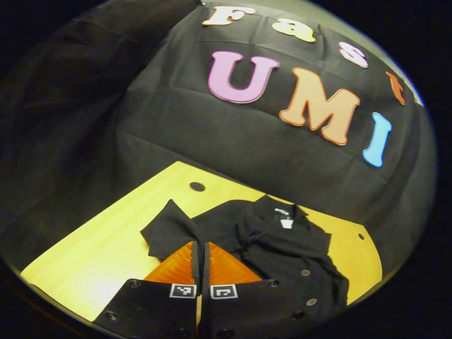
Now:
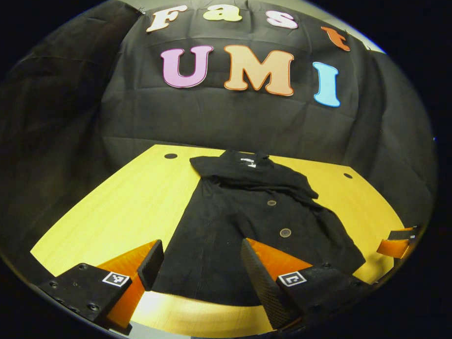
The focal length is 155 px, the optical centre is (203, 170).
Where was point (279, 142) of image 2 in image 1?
[313, 193]
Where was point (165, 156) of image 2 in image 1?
[190, 184]
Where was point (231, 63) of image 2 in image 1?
[295, 90]
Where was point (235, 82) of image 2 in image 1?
[293, 114]
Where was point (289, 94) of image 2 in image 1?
[342, 144]
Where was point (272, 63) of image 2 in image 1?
[337, 103]
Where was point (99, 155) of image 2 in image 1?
[107, 152]
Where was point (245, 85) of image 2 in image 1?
[302, 121]
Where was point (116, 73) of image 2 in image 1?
[154, 61]
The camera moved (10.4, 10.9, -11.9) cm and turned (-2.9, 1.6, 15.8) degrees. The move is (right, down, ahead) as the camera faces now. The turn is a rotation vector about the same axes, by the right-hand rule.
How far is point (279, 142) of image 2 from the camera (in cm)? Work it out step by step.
In image 1: (313, 193)
Lens distortion: too large to triangulate
Depth ≈ 71.9 cm
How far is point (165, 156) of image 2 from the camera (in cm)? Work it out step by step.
In image 1: (190, 184)
Lens distortion: small
With the camera's turn undone = (190, 184) rotated by (2.9, -1.6, -15.8) degrees = (189, 180)
Disparity in x = 189 - 165 = 24 px
Pixels from centre = 189 - 203 = -14 px
Depth = (focal length × move right - pixels from centre × move ahead) / disparity = (155 × 10.4 - (-14) × (-11.9)) / 24 = (1612 - 166.6) / 24 = 1445.4 / 24 = 60.2 cm
